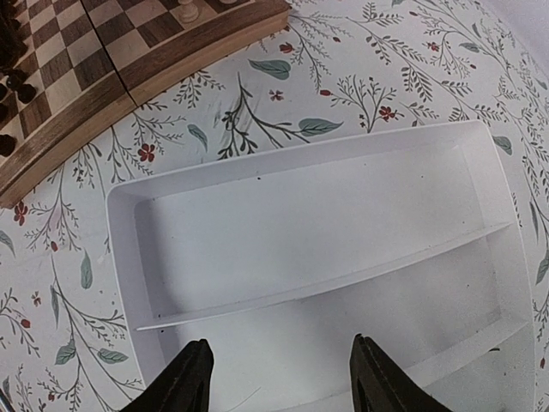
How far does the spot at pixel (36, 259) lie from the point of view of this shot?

approximately 166 mm

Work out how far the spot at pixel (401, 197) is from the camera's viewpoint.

approximately 194 mm

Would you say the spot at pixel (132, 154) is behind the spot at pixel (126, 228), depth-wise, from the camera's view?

yep

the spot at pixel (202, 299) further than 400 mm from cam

nope

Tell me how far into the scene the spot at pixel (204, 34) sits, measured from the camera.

approximately 185 mm

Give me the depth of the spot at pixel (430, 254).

approximately 171 mm

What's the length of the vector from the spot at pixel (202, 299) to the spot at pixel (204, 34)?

approximately 183 mm

